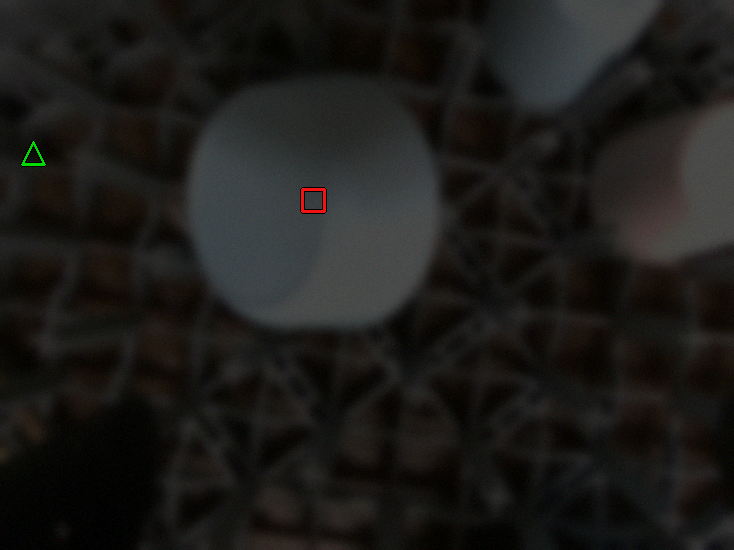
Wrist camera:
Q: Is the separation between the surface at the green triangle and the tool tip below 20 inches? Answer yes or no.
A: yes
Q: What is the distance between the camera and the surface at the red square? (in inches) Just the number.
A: 8.1
